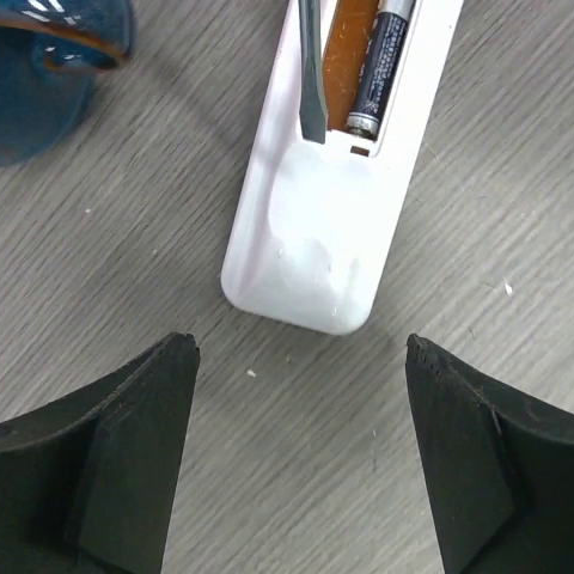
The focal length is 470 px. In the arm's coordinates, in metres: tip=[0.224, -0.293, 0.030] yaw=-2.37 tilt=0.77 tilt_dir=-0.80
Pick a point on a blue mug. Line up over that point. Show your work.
Blue mug: pixel (14, 65)
Where the gripper would land: (301, 337)
Error right in the picture ≈ -0.060 m
Error up in the picture ≈ 0.071 m
Picture right, in the arm's axes = (cos(yaw), sin(yaw)) = (cos(-2.37), sin(-2.37)) = (-0.717, -0.697)
Picture up, in the arm's axes = (-sin(yaw), cos(yaw)) = (0.697, -0.717)
Move = error right × picture right + error up × picture up = -0.060 × (-0.717, -0.697) + 0.071 × (0.697, -0.717) = (0.093, -0.009) m
New position = tip + move = (0.224, -0.293) + (0.093, -0.009) = (0.317, -0.302) m
Distance to move = √(0.093² + (-0.009)²) = 0.093 m
Lined up already (within 0.02 m)? 0.093 ≥ 0.02, so no
